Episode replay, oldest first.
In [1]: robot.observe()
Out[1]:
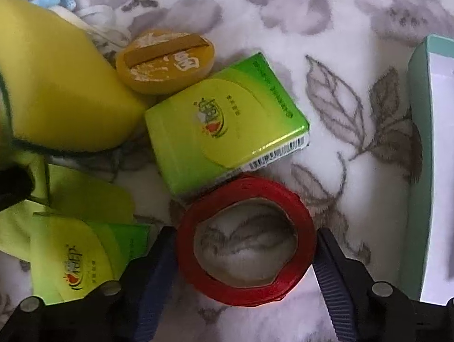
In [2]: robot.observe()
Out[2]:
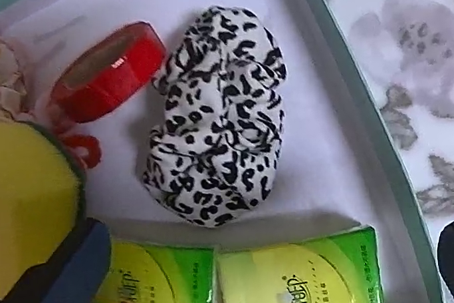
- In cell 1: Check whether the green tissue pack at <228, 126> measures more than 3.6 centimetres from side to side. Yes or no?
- yes
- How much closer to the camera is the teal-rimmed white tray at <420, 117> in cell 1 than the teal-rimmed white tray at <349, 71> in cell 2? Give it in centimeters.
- 6 centimetres
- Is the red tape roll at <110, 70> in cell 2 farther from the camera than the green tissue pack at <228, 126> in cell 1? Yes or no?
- yes
